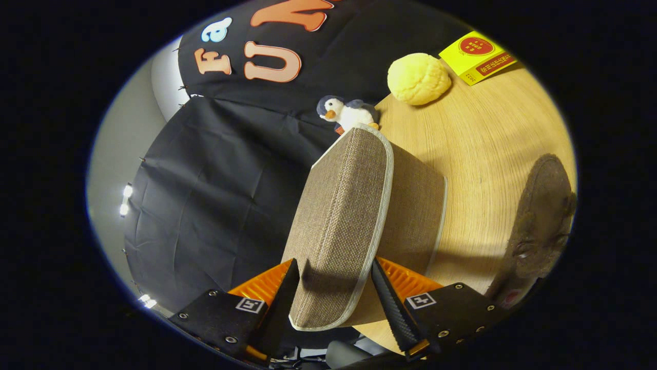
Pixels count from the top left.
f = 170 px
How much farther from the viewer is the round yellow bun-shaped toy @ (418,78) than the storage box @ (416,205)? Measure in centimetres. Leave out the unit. 6.0
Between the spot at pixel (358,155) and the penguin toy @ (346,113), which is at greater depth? penguin toy @ (346,113)
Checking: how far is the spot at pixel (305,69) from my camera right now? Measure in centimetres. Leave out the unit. 56.6
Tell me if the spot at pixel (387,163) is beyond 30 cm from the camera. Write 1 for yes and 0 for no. 0
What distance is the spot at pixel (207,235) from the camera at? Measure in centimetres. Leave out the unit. 74.0
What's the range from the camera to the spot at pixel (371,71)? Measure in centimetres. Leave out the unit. 49.9
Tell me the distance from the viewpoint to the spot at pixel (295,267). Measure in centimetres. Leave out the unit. 13.4
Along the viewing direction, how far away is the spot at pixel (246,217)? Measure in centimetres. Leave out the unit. 85.7
